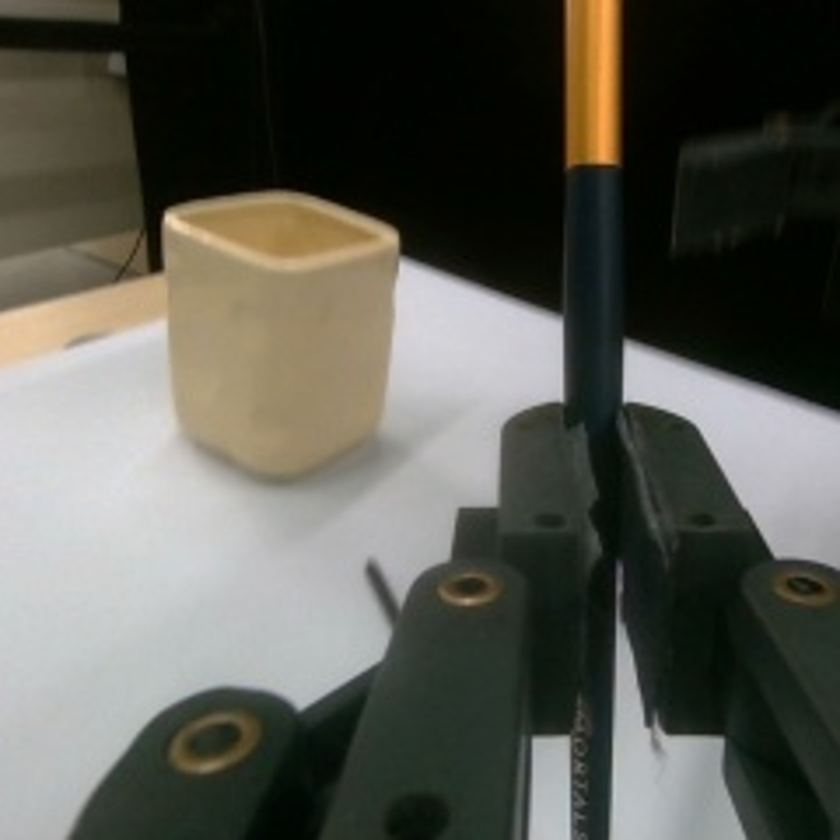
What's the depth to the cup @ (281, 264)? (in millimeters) 302
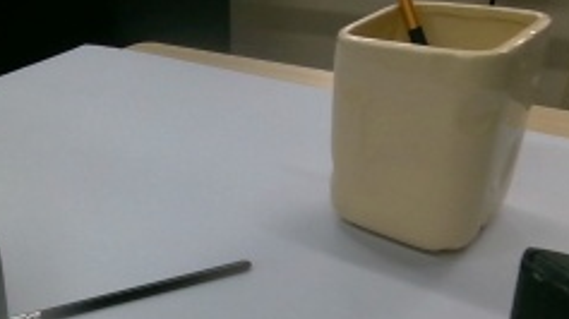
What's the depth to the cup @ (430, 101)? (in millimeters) 234
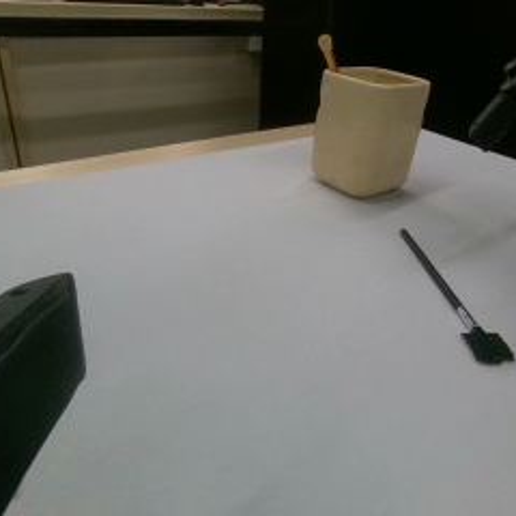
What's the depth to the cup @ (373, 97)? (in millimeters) 408
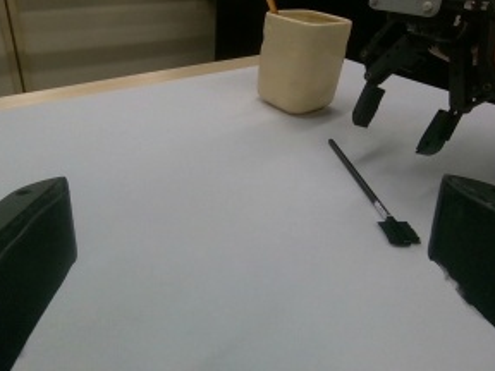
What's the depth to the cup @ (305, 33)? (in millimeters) 407
